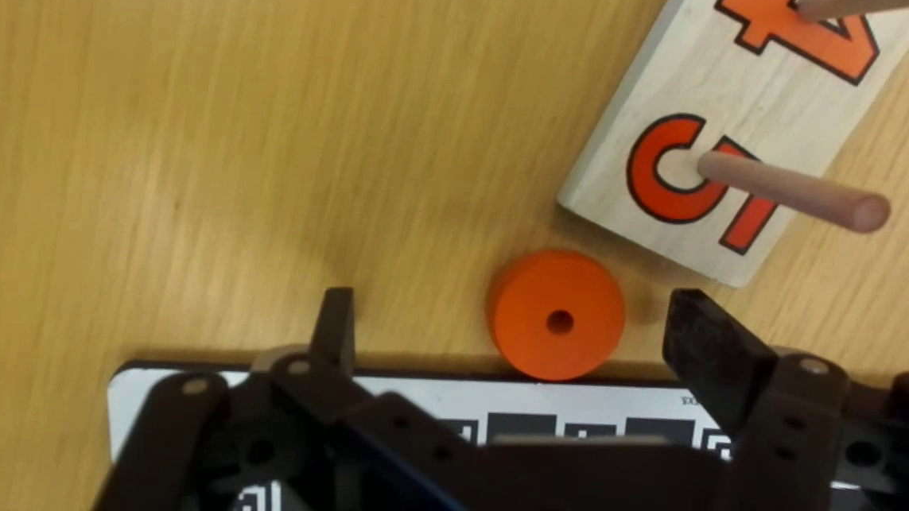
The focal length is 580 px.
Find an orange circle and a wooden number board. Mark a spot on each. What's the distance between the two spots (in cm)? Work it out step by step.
Orange circle: at (546, 296), depth ≈ 15.5 cm
Wooden number board: at (733, 114), depth ≈ 14.0 cm
Gap across the image ≈ 6.1 cm
Depth gap = 15.5 − 14.0 = 1.5 cm
Distance = √(gap across the image² + depth gap²) = √(6.1² + 1.5²) = 6.3 cm
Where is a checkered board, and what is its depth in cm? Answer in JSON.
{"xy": [439, 392], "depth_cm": 16.8}
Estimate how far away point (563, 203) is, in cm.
15.0
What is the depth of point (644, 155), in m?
0.143
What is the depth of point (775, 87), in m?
0.138
